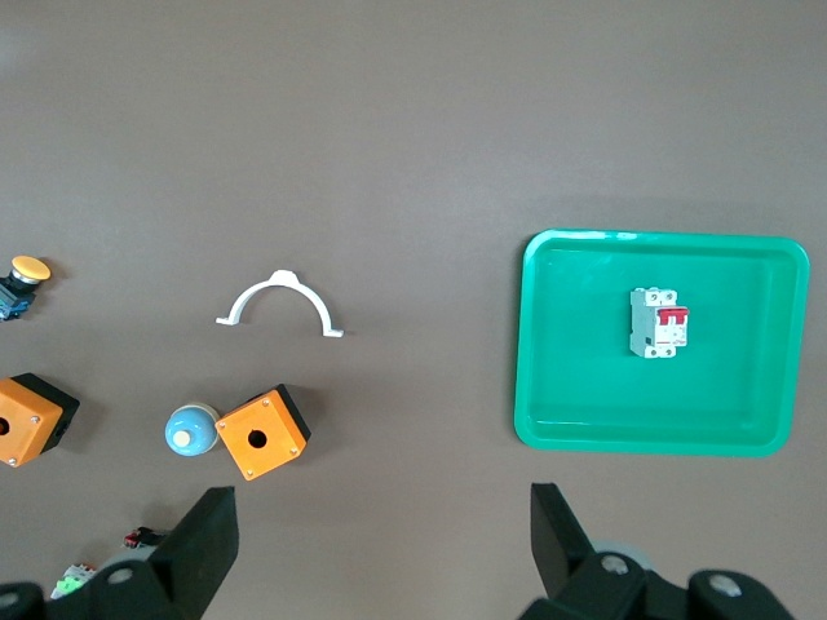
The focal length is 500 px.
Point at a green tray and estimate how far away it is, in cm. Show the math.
Pixel: (721, 397)
Endpoints: (519, 338), (798, 348)
Apparent size = √((798 − 519)² + (348 − 338)²) = 279 px
Actual size ≈ 33.4 cm
Depth = focal length × actual size ÷ apparent size = 500 × 33.4 ÷ 279 = 59.9 cm
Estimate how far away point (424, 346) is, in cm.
62.0
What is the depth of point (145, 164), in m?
0.598
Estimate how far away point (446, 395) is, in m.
0.626
